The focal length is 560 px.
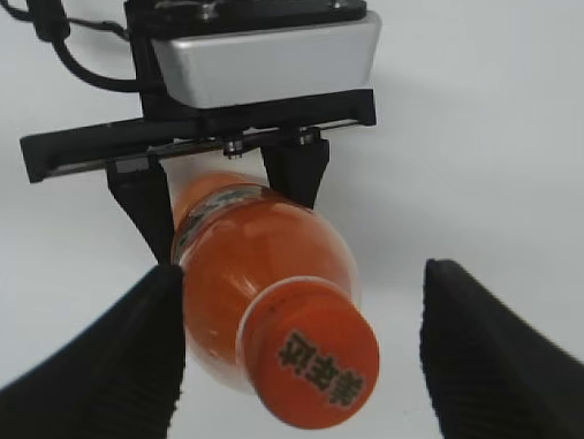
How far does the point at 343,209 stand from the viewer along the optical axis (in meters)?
0.37

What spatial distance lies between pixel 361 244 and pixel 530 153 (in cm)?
13.6

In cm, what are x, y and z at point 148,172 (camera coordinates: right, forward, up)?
(-6.3, 25.0, 2.1)

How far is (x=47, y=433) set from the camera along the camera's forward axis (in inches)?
2.67

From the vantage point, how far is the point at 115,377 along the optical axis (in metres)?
0.08

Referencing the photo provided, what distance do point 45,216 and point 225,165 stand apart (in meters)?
0.10

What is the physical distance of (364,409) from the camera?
383 millimetres

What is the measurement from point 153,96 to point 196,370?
191 mm

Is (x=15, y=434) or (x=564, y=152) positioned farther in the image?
(x=564, y=152)

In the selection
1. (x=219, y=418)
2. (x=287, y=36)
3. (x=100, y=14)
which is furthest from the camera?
(x=219, y=418)

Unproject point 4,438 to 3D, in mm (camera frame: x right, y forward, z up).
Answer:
(-32, 67, -25)

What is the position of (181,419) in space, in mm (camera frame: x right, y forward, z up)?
(-68, 360, -123)

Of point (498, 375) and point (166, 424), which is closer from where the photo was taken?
point (498, 375)

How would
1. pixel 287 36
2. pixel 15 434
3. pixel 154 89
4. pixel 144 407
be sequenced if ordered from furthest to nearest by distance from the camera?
pixel 154 89, pixel 287 36, pixel 144 407, pixel 15 434

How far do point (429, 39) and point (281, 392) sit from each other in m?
0.30

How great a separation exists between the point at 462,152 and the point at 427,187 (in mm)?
34

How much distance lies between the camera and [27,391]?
3.07 inches

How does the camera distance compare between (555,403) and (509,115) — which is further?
(509,115)

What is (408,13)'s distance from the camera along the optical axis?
35.9 cm

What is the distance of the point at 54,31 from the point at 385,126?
0.20 metres

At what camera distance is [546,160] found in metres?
0.39

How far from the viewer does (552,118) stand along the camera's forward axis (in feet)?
1.27

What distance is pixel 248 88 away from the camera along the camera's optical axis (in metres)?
0.18
